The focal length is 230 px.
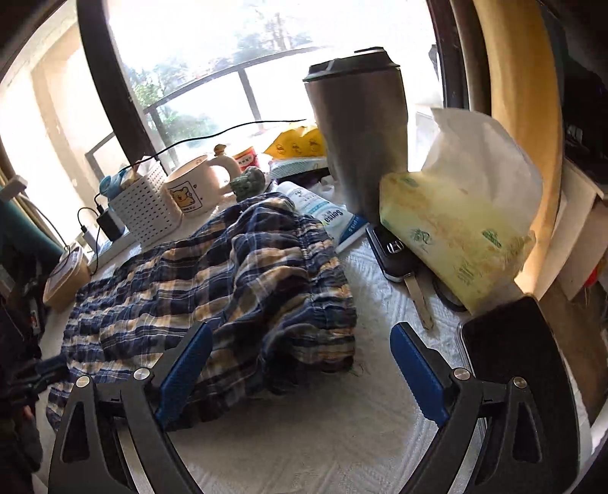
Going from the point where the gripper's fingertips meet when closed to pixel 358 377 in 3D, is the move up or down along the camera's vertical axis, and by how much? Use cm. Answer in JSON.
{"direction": "down", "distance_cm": 4.2}

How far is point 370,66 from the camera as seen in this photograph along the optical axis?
122 millimetres

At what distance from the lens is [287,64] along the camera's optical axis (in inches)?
53.20

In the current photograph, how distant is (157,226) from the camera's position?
1.160ft

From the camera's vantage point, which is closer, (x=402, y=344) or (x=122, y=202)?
(x=402, y=344)

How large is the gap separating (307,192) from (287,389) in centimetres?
20.4

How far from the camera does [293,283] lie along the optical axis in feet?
0.494

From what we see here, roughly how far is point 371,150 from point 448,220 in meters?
0.089

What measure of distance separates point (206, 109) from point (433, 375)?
6.636 feet

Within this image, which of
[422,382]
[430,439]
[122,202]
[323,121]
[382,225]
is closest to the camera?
[422,382]

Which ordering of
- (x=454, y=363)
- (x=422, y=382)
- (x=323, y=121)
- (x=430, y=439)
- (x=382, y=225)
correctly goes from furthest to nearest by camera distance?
(x=382, y=225), (x=323, y=121), (x=454, y=363), (x=430, y=439), (x=422, y=382)

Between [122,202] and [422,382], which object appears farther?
[122,202]

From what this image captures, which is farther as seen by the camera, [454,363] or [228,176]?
[228,176]

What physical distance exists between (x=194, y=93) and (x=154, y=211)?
1.670 meters

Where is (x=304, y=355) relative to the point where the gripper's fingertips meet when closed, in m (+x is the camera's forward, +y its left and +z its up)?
(-0.015, 0.000, -0.013)

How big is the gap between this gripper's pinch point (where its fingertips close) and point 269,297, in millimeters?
28

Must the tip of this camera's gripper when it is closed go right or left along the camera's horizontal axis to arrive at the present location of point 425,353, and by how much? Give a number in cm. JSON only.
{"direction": "right", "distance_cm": 4.8}

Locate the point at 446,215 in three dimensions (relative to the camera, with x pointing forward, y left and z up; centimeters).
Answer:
(13.0, -9.4, 2.9)

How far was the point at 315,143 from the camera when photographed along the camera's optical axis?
305 millimetres

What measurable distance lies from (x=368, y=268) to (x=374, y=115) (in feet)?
0.424

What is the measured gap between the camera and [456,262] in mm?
124

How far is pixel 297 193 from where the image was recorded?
0.258 m

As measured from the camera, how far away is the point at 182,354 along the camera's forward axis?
79 mm

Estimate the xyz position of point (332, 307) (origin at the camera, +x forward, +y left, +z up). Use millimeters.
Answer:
(129, -17, -27)

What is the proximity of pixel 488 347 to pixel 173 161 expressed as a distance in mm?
2145

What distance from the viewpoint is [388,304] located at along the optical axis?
0.554 feet

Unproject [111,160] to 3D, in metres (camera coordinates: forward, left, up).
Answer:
(1.410, 1.675, 0.877)
